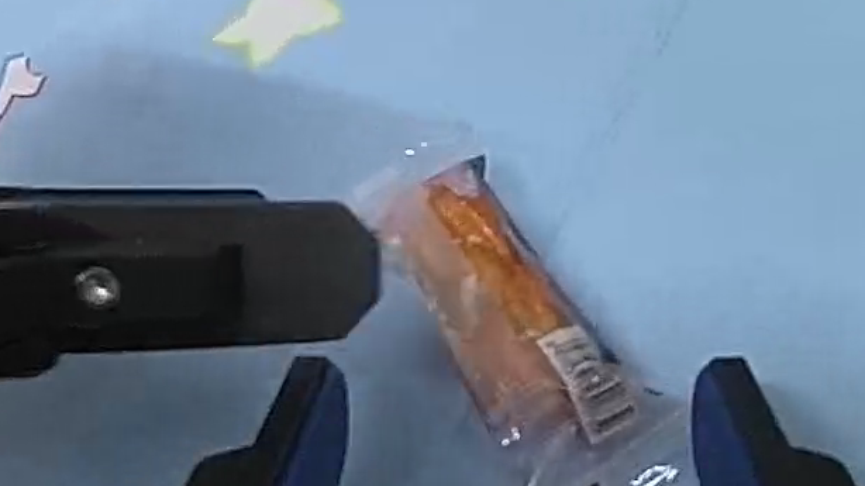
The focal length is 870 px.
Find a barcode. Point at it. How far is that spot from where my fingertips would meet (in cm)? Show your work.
Where the fingertips would meet: at (519, 400), depth: about 12.9 cm
Barcode: at (602, 396), depth: about 12.7 cm
Forward = object depth - fingertip depth = 12.7 - 12.9 = -0.2 cm
Right of the fingertips: about 1.2 cm
Down from the fingertips: about -0.1 cm
Total distance = sqrt(forward^2 + right^2 + down^2) = sqrt((-0.2)^2 + 1.2^2 + (-0.1)^2) = 1.2 cm
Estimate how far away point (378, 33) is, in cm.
21.4
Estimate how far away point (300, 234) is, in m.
0.111
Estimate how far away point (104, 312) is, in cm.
9.2
